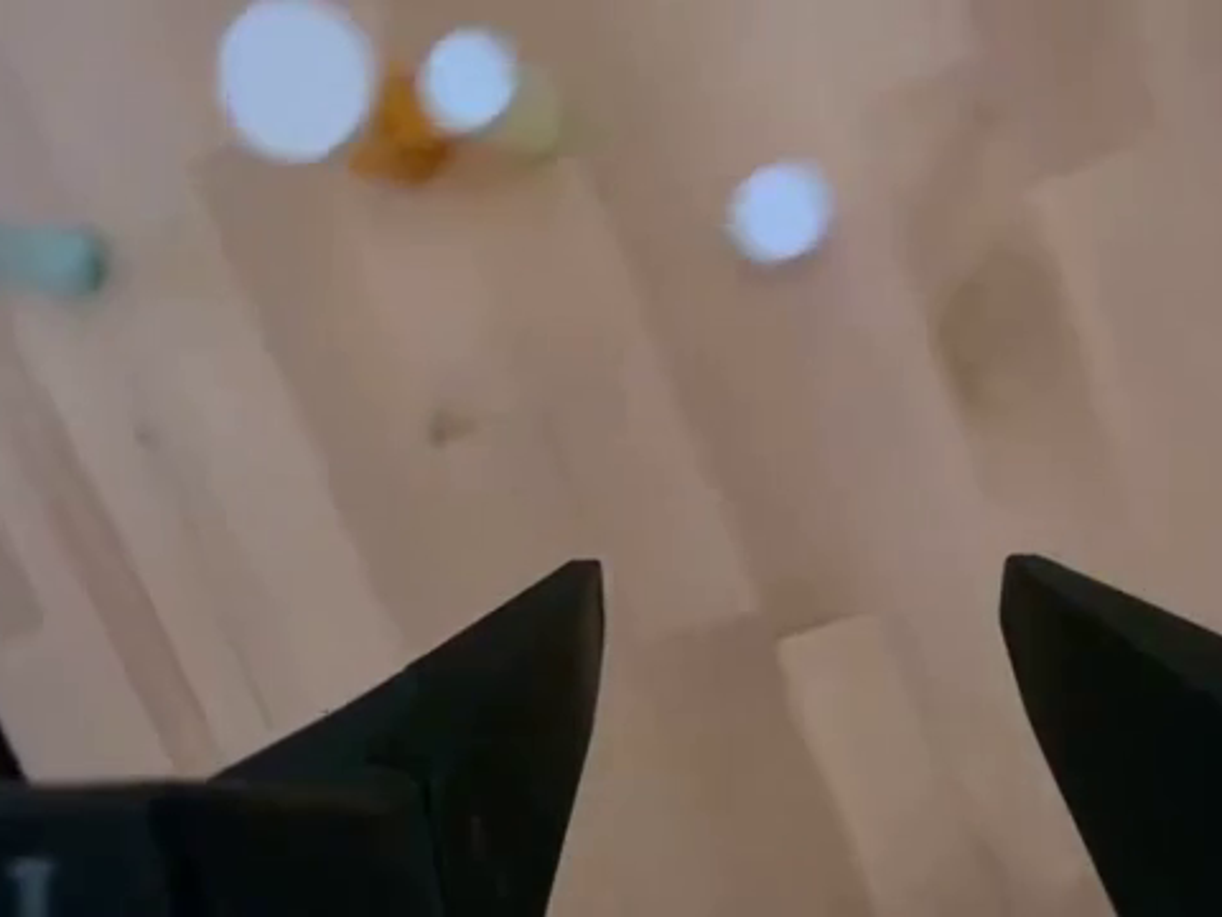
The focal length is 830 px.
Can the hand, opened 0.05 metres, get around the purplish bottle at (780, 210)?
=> Yes
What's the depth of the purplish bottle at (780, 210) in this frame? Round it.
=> 0.23 metres or so.
